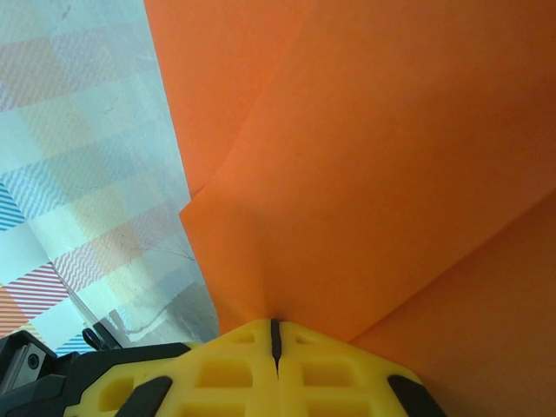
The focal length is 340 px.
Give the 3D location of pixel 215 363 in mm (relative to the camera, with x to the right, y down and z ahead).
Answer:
(-12, 31, 69)

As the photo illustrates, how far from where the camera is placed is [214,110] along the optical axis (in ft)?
0.225

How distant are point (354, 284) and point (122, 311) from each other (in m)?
0.278

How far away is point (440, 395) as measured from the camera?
0.062 metres

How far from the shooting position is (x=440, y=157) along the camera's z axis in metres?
0.042

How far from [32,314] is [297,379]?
0.722 metres

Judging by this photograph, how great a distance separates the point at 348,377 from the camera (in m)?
0.068

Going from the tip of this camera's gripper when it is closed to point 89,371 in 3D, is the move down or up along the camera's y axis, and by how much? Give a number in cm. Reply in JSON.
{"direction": "down", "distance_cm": 1.9}

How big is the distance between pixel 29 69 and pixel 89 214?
83 millimetres

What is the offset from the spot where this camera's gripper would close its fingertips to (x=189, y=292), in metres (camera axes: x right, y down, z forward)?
(-0.035, -0.002, 0.042)

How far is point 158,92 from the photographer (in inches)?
3.15

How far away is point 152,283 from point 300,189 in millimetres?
131

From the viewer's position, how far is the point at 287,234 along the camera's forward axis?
7.1 centimetres

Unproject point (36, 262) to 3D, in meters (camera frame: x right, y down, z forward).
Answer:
(-0.417, 0.093, 0.593)

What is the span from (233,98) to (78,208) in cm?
18.7

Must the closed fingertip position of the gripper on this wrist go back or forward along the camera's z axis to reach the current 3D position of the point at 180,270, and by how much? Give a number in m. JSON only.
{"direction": "forward", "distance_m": 0.038}

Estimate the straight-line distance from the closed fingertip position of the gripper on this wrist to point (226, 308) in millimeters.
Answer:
29

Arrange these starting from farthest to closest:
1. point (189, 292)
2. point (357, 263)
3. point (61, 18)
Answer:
1. point (189, 292)
2. point (61, 18)
3. point (357, 263)

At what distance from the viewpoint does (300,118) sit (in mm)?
54

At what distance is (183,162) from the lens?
87mm

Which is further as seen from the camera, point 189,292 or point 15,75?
point 15,75

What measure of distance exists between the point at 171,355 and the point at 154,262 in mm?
45

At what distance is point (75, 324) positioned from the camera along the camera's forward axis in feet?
2.180

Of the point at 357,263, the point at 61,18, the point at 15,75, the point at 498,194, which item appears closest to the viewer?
the point at 498,194

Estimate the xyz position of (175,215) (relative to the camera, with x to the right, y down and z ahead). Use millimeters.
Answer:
(-31, 2, 108)

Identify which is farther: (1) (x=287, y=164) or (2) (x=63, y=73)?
(2) (x=63, y=73)

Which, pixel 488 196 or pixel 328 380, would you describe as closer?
pixel 488 196
